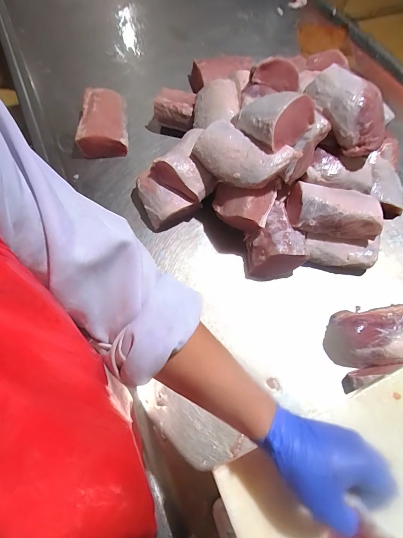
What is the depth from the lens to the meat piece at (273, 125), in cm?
64.6
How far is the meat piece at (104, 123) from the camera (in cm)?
79.5
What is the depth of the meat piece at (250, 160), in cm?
63.8
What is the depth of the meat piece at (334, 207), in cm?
64.4
